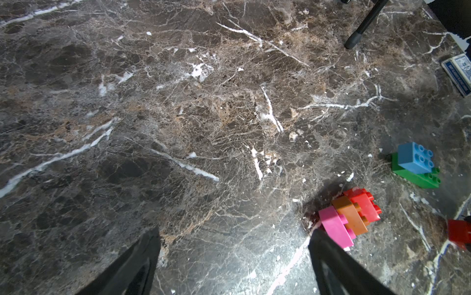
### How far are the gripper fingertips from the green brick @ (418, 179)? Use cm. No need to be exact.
Around 33 cm, I'd say.

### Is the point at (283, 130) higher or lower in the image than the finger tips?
In the image, the point at (283, 130) appears higher than the finger tips.

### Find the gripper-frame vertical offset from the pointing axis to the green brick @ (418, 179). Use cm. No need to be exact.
You'd move 7 cm down.

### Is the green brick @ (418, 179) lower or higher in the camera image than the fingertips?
In the camera image, the green brick @ (418, 179) appears higher than the fingertips.

